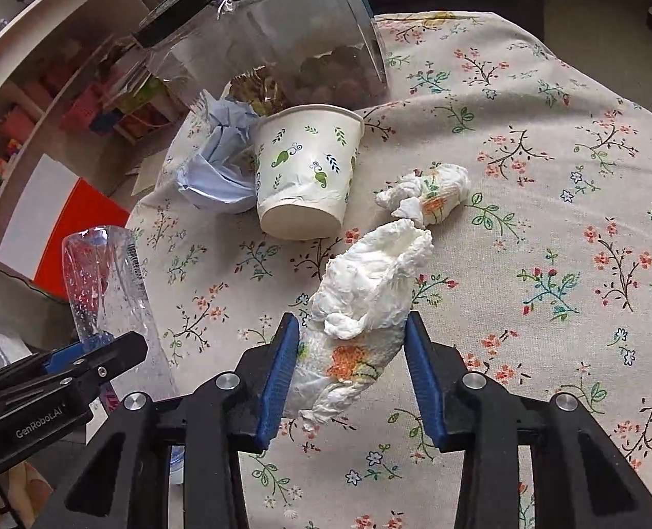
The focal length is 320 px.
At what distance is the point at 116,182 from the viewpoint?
106.2cm

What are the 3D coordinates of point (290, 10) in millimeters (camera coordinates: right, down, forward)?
(-30, -176, 169)

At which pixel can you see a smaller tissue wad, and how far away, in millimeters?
(430, 191), 170 millimeters

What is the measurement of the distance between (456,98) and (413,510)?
27.5 centimetres

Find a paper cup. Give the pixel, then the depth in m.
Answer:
[304, 171], 0.181 m

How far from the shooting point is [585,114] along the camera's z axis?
167 millimetres

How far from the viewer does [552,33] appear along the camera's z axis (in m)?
0.51

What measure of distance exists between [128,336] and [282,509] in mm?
139

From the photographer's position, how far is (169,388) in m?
0.18

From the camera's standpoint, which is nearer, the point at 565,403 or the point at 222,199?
the point at 565,403

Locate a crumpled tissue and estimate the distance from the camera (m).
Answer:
(363, 315), 0.108 m

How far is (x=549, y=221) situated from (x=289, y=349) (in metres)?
0.17

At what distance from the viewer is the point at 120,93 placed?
779 millimetres

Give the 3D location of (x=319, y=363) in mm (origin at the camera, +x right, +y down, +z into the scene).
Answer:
(-3, 36, 110)

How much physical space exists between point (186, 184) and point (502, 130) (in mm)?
234

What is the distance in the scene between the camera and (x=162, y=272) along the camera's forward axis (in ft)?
0.92

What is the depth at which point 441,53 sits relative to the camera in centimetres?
23.3

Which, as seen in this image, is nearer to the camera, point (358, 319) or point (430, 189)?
point (358, 319)

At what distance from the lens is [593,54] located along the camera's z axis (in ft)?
1.44

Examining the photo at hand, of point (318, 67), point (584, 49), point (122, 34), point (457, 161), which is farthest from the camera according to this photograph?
point (122, 34)
